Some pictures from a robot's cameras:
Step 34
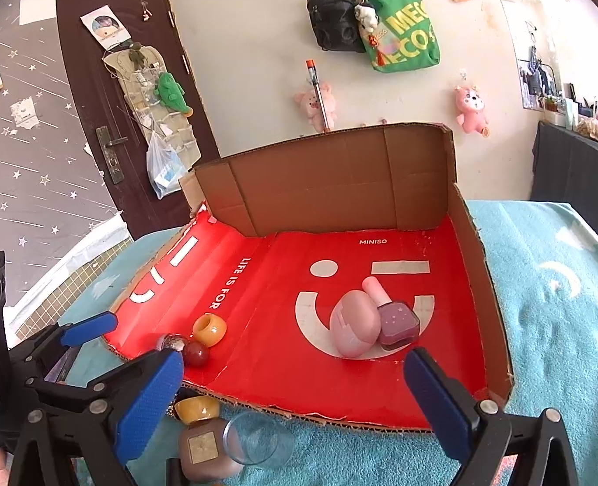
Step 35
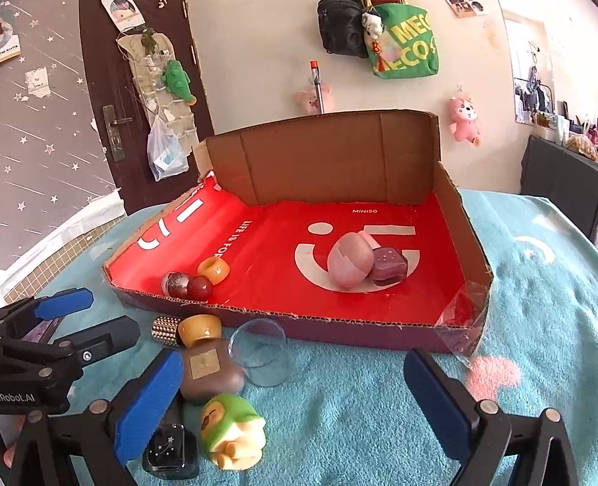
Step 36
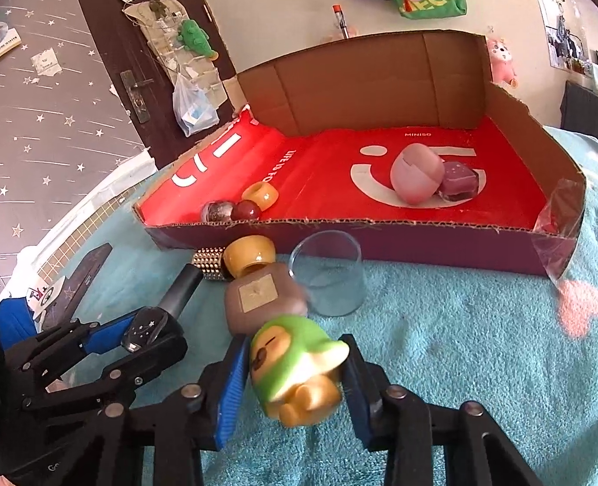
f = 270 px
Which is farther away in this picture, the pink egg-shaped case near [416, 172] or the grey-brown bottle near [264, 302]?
The pink egg-shaped case.
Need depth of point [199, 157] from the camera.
31.7 centimeters.
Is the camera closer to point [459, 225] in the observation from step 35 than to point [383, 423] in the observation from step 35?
No.
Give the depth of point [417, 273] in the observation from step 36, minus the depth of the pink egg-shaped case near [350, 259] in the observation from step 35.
-6.9 centimeters.
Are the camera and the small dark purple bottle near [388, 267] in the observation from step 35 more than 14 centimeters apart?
Yes.
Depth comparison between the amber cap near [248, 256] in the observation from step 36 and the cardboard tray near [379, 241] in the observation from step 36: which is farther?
The amber cap.
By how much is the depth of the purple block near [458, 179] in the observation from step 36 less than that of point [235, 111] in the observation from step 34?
120.5 centimeters.
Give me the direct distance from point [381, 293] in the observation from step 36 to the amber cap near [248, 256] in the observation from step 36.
8.6 centimeters.
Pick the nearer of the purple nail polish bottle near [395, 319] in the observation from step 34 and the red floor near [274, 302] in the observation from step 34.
The purple nail polish bottle.
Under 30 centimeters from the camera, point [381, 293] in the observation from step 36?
Yes.
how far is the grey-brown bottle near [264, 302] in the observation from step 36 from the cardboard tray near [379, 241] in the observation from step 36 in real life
7.4 centimeters.
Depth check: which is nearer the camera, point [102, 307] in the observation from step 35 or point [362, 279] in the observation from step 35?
Point [362, 279] in the observation from step 35.
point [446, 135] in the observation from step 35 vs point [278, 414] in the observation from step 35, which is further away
Point [446, 135] in the observation from step 35.
